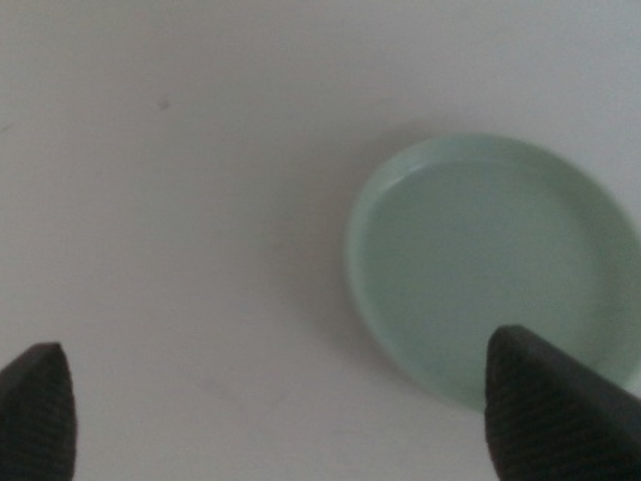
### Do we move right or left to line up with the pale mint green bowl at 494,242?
right

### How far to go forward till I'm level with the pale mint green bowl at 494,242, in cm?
32.2 cm

